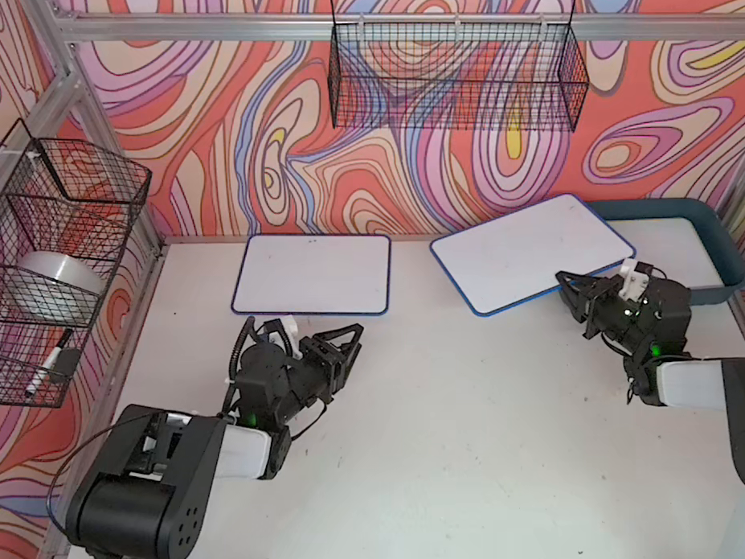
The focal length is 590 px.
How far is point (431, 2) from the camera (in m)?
0.912
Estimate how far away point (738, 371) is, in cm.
56.1
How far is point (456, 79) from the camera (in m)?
1.008
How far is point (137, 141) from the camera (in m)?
1.071
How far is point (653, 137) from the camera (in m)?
1.099
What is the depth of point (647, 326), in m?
0.802
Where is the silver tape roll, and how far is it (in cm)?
(64, 287), 70.7 cm
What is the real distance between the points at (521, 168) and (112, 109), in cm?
75.2
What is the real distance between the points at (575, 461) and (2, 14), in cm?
105.3
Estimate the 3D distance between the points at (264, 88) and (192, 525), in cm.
75.7
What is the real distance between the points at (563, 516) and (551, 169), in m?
0.641
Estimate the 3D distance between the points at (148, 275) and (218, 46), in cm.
50.7
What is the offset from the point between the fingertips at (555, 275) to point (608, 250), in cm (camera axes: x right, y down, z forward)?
10.9, -4.6, 6.7
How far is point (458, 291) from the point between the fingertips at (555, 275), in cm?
16.0
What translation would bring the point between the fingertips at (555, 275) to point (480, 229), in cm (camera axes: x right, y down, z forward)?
-10.9, -8.7, 11.2
